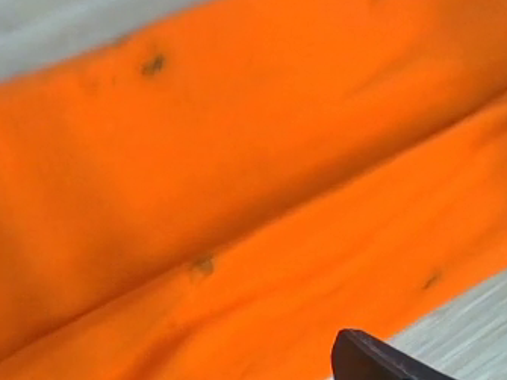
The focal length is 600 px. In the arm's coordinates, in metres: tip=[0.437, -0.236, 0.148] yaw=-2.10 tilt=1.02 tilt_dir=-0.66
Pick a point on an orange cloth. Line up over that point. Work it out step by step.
Orange cloth: at (158, 217)
Going straight down, the gripper lands at: (109, 337)
Gap right in the image ~ 0.021 m
Gap up in the image ~ 0.055 m
Image right, in the arm's axes = (cos(yaw), sin(yaw)) = (cos(-2.10), sin(-2.10)) = (-0.505, -0.863)
Image up, in the arm's axes = (-sin(yaw), cos(yaw)) = (0.863, -0.505)
Move = gap right * image right + gap up * image up = 0.021 * (-0.505, -0.863) + 0.055 * (0.863, -0.505) = (0.037, -0.046) m
New position = tip + move = (0.437, -0.236) + (0.037, -0.046) = (0.474, -0.282) m
Length of the move = sqrt(0.037**2 + (-0.046)**2) = 0.059 m
Lined up before the move (within 0.02 m)? 0.059 >= 0.02, so no
